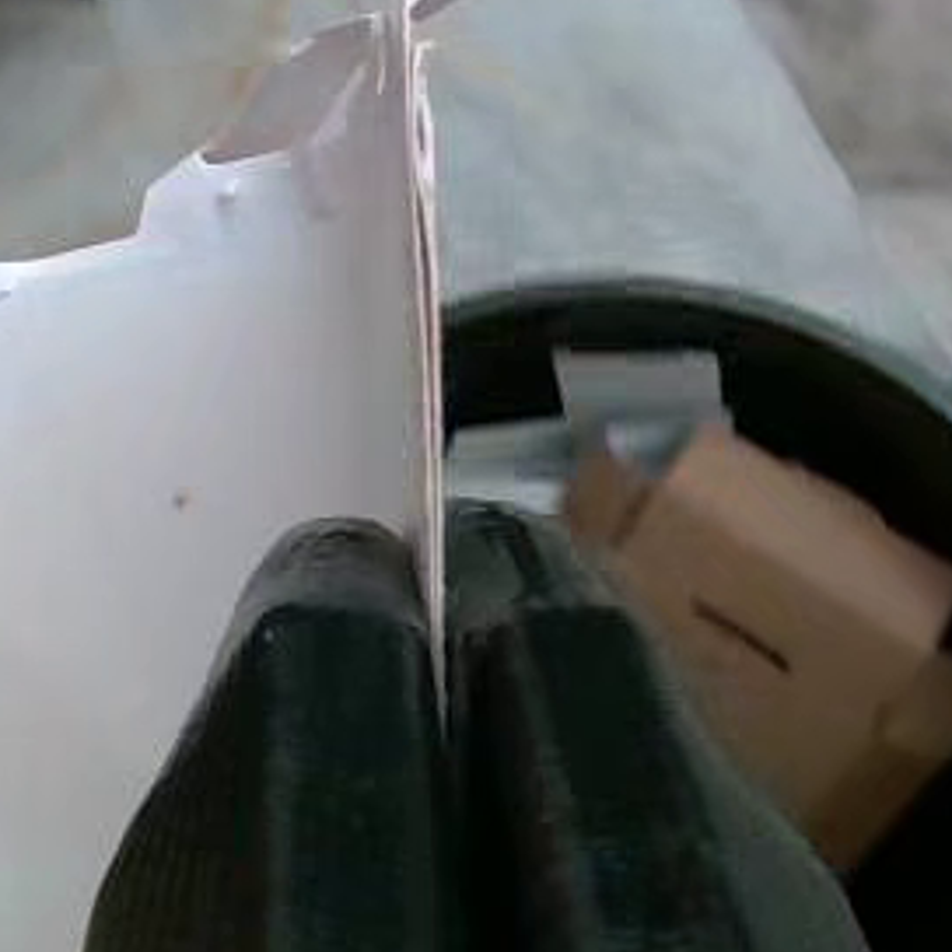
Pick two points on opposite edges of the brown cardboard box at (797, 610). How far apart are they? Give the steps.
Actual size ≈ 13.4 cm
Opposite edges: (669, 471), (939, 764)
Size in pixels = √((939 - 669)² + (764 - 471)²) = 398 px
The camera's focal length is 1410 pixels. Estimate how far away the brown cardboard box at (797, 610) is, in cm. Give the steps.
Distance = focal length · actual size / size in pixels = 1410 · 13.4 / 398 = 47.5 cm
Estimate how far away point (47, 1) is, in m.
0.944
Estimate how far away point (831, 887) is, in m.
0.064
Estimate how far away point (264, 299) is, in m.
0.140
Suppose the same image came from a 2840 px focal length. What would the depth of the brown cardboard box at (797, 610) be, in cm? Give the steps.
Distance = focal length · actual size / size in pixels = 2840 · 13.4 / 398 = 95.6 cm
